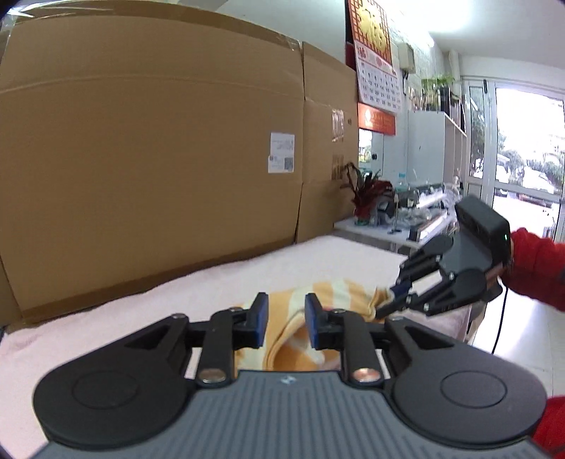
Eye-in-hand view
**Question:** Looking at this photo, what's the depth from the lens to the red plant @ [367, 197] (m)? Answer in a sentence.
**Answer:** Measured from the camera, the red plant @ [367, 197] is 0.750 meters away.

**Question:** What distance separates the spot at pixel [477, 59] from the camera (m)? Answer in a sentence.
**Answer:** The image puts the spot at pixel [477, 59] at a depth of 1.456 meters.

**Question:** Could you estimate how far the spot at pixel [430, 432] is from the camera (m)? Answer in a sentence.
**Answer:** The spot at pixel [430, 432] lies at roughly 0.037 meters from the camera.

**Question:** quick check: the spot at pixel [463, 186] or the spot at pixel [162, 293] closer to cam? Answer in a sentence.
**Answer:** From the camera's viewpoint, the closer of the spot at pixel [463, 186] and the spot at pixel [162, 293] is the spot at pixel [162, 293].

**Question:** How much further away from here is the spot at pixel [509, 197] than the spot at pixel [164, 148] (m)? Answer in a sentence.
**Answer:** The front-to-back separation from the spot at pixel [164, 148] back to the spot at pixel [509, 197] is 1.260 meters.

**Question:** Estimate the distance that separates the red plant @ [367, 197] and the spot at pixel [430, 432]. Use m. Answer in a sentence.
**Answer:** A straight line from the red plant @ [367, 197] to the spot at pixel [430, 432] would be 0.755 meters long.

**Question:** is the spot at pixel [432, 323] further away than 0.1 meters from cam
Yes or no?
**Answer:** yes

